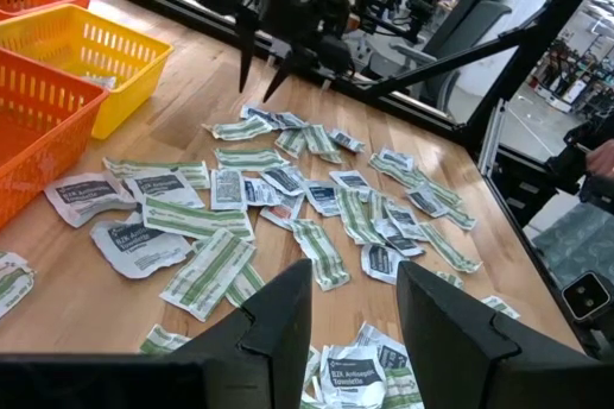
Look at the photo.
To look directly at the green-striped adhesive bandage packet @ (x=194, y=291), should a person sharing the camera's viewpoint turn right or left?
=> left
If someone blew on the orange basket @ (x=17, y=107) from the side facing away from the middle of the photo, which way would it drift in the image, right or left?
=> right
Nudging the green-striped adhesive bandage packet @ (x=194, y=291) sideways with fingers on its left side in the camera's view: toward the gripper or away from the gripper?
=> toward the gripper
